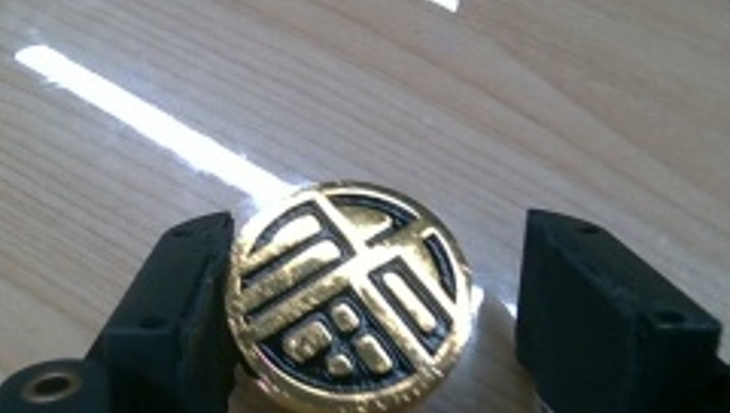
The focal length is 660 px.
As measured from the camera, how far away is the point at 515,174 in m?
0.132

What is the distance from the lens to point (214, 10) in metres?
0.149

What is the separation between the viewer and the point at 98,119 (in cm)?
13.4

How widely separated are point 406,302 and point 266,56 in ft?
0.259

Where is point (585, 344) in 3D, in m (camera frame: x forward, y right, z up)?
(0.080, 0.026, -0.016)

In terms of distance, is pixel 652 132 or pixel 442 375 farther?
pixel 652 132

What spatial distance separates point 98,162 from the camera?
12.9cm

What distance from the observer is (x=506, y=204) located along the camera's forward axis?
0.423 ft

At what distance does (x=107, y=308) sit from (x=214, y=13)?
0.236ft

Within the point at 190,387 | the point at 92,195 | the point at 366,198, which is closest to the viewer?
the point at 190,387

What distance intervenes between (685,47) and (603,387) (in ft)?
0.337

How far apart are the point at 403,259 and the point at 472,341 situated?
0.116 feet

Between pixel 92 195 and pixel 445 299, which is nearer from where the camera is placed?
pixel 445 299

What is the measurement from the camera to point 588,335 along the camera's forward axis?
0.259ft

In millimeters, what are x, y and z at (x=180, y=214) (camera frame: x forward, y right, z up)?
(124, -35, -1)

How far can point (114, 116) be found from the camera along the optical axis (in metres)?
0.134

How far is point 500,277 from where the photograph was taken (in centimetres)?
12.2

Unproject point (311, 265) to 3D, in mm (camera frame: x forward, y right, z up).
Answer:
(87, -7, -8)

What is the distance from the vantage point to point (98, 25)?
14.6cm

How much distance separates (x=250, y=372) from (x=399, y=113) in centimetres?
7.2

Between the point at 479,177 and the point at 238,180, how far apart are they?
0.047m

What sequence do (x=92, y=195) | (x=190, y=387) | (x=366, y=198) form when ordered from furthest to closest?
(x=92, y=195), (x=366, y=198), (x=190, y=387)

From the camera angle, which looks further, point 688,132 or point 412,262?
point 688,132
